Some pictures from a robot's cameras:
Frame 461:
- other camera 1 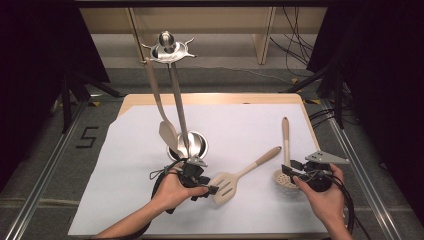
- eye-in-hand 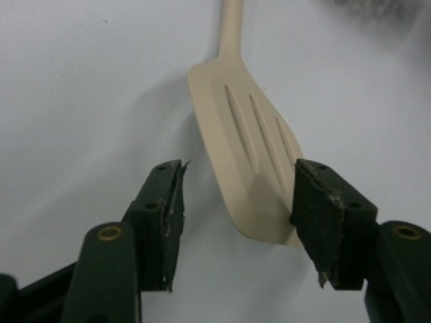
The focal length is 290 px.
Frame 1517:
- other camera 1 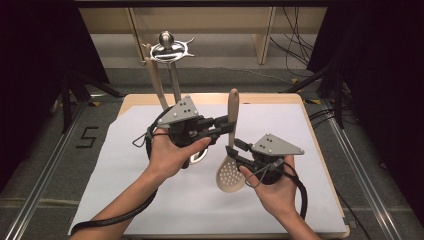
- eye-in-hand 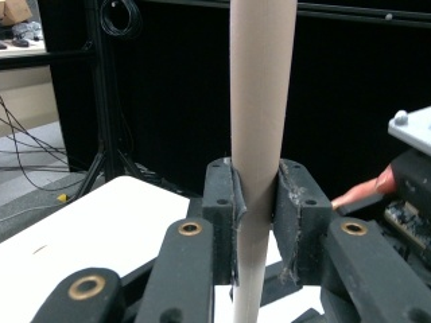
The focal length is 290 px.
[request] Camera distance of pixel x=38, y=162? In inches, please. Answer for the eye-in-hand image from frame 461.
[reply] 5.0 inches
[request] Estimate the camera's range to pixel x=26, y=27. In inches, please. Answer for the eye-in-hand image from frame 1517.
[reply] 65.2 inches
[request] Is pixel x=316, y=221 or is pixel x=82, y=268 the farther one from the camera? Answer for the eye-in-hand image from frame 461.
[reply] pixel x=316, y=221
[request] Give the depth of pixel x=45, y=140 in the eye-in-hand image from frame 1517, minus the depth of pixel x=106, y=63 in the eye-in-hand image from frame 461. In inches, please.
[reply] 60.9 inches
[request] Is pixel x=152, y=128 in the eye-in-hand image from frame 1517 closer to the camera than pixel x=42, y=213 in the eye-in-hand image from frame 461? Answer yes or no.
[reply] no
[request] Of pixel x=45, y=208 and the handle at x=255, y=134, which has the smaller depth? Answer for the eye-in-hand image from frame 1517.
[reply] the handle at x=255, y=134
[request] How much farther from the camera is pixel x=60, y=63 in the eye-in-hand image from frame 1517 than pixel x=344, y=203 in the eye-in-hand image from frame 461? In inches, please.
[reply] 43.4 inches
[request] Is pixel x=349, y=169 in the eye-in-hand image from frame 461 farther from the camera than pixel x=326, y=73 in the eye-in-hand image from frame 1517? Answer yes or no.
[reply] no
